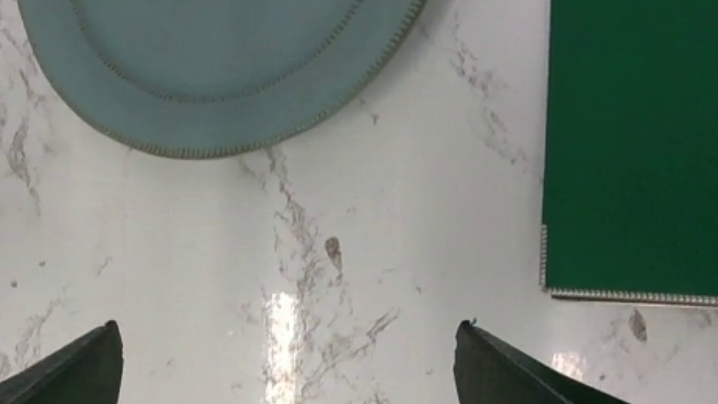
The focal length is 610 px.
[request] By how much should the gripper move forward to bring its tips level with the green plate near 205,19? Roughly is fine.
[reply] 7 in
